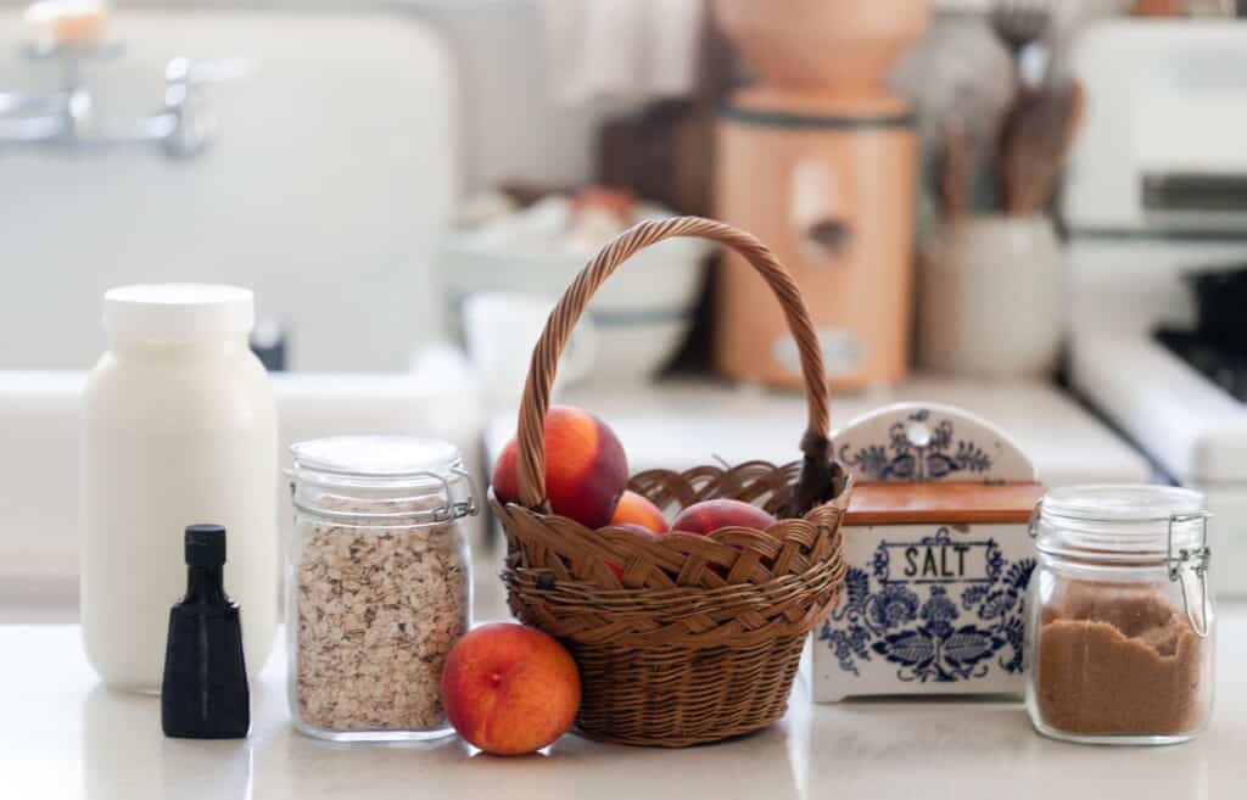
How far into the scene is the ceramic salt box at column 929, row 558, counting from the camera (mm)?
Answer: Looks like 1626 mm.
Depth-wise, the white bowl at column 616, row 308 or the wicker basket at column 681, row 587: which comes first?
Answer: Closer: the wicker basket
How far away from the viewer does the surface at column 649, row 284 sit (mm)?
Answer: Somewhere near 2753 mm.
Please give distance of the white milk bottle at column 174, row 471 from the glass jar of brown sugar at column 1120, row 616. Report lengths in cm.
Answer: I'd say 53.1 cm.
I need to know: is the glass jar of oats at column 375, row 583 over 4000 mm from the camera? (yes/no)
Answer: no
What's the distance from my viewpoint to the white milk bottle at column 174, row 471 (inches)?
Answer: It's about 62.2 in away.
